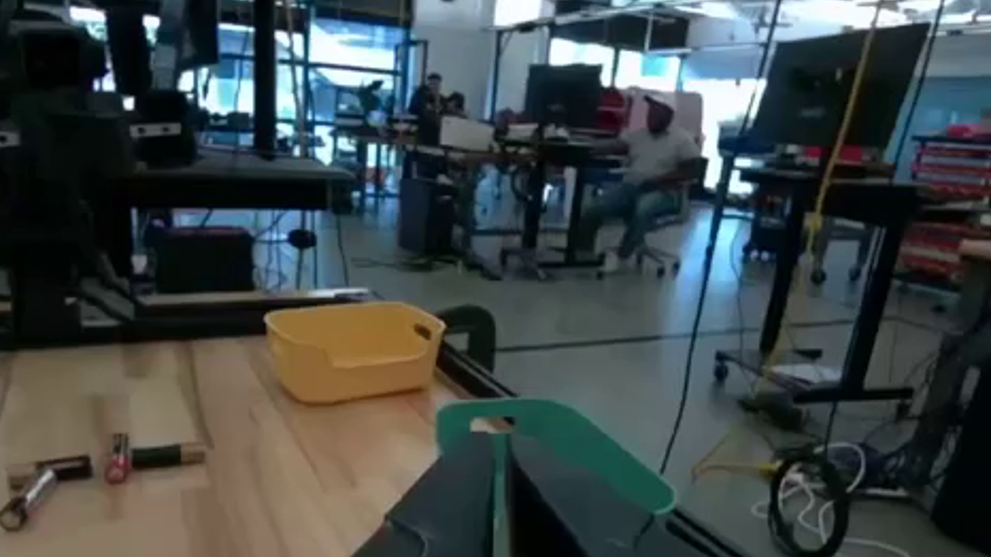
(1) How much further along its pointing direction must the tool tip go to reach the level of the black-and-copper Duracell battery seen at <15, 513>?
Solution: 24.4 centimetres
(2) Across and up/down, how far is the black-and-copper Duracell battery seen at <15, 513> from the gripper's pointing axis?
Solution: left 25.0 centimetres, then down 17.7 centimetres
